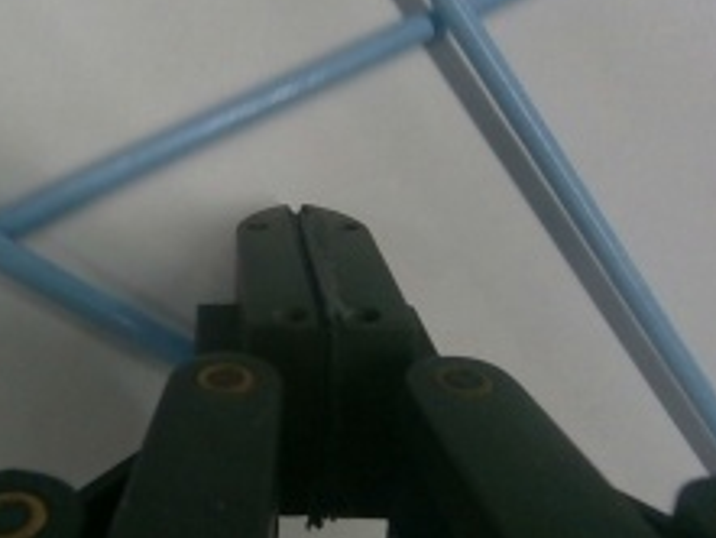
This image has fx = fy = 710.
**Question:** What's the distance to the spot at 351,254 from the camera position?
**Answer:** Its depth is about 8.4 cm.

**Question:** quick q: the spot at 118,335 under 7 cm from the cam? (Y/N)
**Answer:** N

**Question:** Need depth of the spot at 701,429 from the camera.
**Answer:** About 14.2 cm from the camera.

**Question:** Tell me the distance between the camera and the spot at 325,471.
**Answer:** It's 7.3 cm away.

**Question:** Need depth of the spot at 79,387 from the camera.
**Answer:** Looks like 10.1 cm.

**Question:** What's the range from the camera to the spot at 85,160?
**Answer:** The spot at 85,160 sits about 9.8 cm away.

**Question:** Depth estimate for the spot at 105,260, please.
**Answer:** 10.1 cm, roughly.

